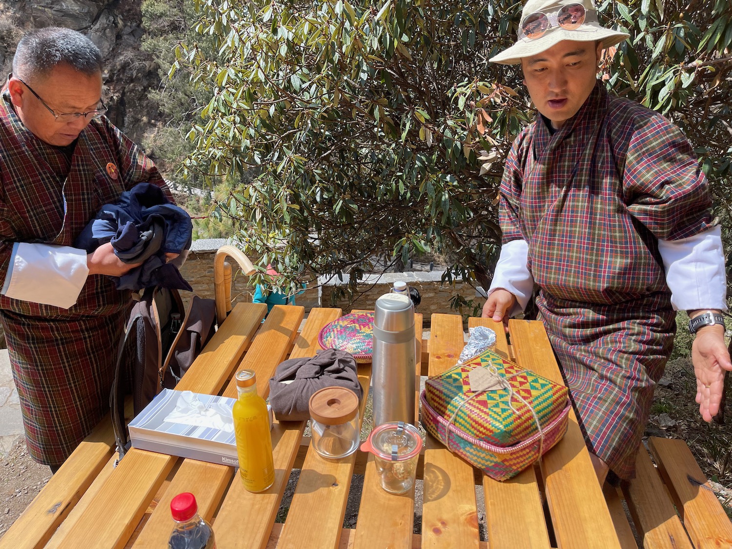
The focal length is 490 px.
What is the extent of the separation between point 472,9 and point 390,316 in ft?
6.99

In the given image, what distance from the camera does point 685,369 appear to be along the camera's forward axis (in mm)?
3807

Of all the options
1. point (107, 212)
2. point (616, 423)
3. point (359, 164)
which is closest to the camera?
point (616, 423)

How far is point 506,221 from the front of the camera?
1.97 m

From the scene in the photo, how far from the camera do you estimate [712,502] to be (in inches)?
61.4

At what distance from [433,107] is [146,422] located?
2.34 m

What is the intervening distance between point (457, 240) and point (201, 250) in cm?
444

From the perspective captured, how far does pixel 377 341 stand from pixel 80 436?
1549 mm

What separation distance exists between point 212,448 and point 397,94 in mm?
2207

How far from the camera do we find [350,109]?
116 inches

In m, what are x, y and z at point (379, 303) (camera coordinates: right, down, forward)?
(0.03, 0.07, 1.20)

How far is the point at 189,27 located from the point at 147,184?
1735 centimetres

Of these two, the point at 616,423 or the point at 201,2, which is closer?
the point at 616,423

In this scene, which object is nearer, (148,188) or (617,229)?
(617,229)

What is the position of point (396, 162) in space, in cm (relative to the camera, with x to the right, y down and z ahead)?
(18, -63, 278)

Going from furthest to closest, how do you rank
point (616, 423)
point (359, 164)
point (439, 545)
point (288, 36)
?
point (359, 164), point (288, 36), point (616, 423), point (439, 545)

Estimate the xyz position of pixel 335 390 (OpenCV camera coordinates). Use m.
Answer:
(-0.08, 0.31, 1.32)

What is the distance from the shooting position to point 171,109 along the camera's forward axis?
1638 centimetres

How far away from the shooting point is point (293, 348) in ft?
6.07

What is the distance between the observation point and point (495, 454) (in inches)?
46.3

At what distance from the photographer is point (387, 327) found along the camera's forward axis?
1.19m

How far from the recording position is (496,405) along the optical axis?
1.23m

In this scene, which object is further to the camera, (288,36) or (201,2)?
(201,2)
